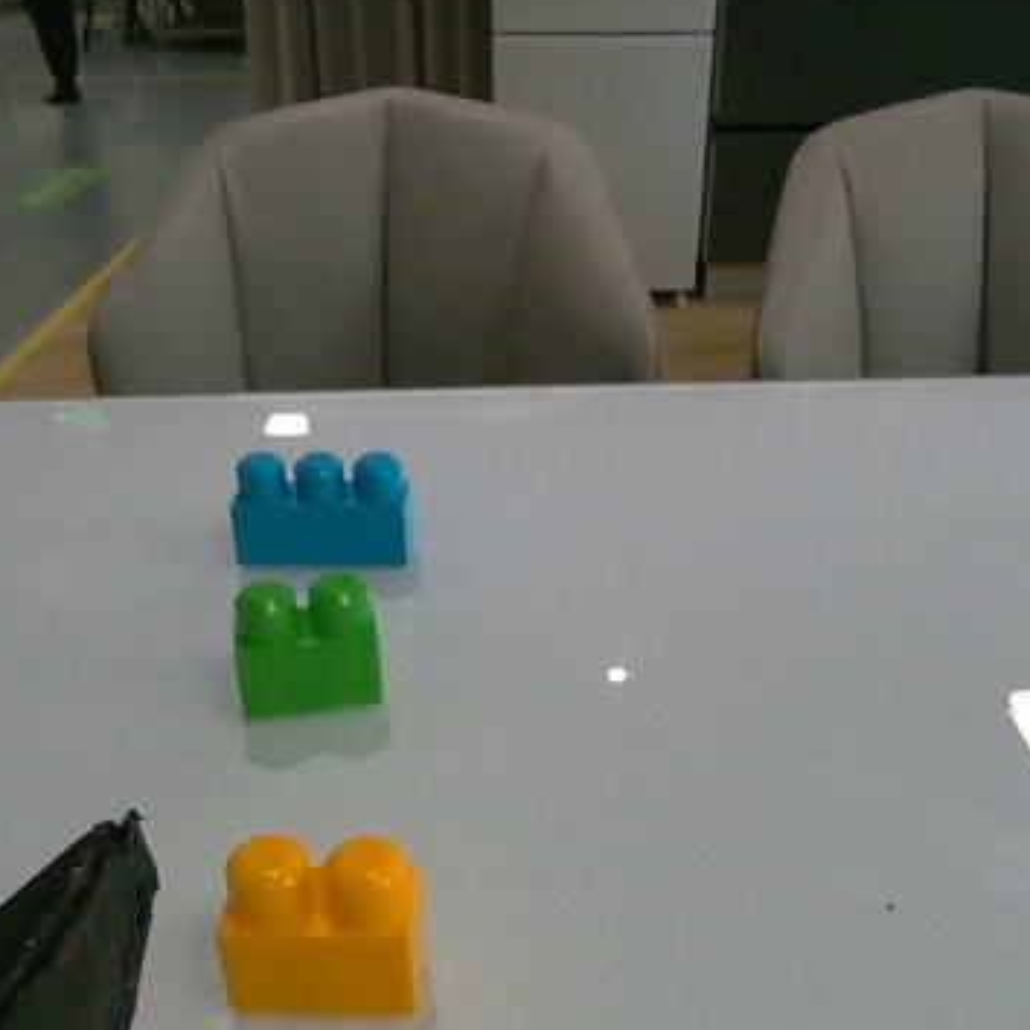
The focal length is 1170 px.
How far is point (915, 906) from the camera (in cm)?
42.4
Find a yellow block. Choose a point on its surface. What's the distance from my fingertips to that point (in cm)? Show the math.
Where the fingertips would meet: at (584, 804), depth ≈ 10.2 cm
Yellow block: at (324, 923), depth ≈ 36.8 cm
Forward = object depth - fingertip depth = 36.8 - 10.2 = 26.6 cm
Right of the fingertips ≈ -5.9 cm
Down from the fingertips ≈ 9.4 cm
Total distance = √(forward² + right² + down²) = √(26.6² + (-5.9)² + 9.4²) = 28.8 cm
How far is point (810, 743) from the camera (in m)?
0.51
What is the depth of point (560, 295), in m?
0.98
